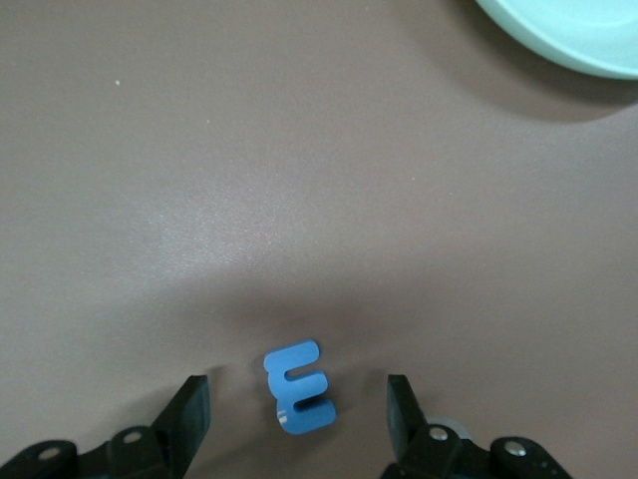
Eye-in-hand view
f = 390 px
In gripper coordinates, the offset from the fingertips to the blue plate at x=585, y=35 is 5.6in right, 6.4in up and 1.6in forward.
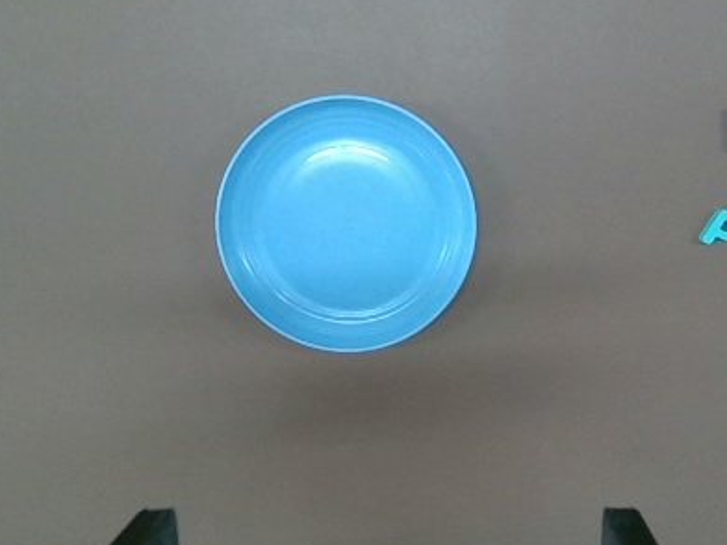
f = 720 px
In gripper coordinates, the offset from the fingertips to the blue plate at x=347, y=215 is 2.4in left, 2.2in up and 16.1in forward.
